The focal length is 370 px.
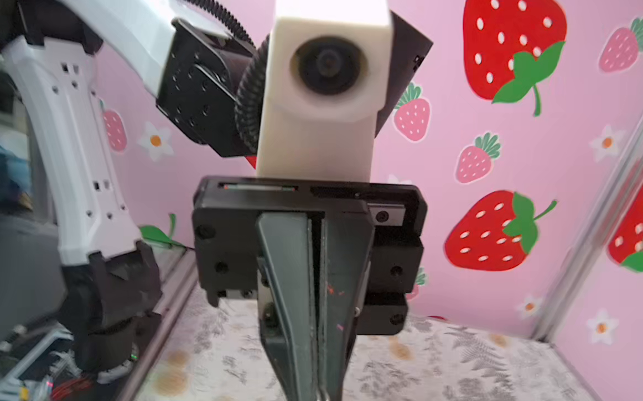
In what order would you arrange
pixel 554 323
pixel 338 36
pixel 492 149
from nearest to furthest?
pixel 338 36 < pixel 492 149 < pixel 554 323

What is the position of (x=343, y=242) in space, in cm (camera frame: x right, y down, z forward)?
(0.9, 1.6, 14.0)

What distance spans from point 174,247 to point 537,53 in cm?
72.9

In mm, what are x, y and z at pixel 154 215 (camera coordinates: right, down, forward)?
(-321, 30, 726)

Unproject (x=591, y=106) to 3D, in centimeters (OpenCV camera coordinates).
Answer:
(47.9, -15.3, 66.7)

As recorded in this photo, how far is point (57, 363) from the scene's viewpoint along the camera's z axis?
0.42 metres

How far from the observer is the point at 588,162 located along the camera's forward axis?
69.4cm

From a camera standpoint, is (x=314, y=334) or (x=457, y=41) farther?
(x=457, y=41)

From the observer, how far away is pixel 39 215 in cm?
69.2

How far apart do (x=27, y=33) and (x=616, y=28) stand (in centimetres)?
80.6

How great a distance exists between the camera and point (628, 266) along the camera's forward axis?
25.67 inches

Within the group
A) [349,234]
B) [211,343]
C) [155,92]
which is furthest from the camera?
[211,343]

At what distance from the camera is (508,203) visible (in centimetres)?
71.5

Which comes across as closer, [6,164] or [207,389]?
[207,389]

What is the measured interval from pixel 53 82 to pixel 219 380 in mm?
353

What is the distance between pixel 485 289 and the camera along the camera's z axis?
2.520 feet

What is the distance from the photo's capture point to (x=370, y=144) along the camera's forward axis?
0.17 m

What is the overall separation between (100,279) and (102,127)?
14.3cm

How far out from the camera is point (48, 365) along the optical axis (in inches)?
16.34

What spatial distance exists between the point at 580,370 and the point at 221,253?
2.665 feet

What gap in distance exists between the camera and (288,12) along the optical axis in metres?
0.11

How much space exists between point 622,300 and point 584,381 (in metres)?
0.16

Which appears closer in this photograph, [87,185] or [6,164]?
[87,185]
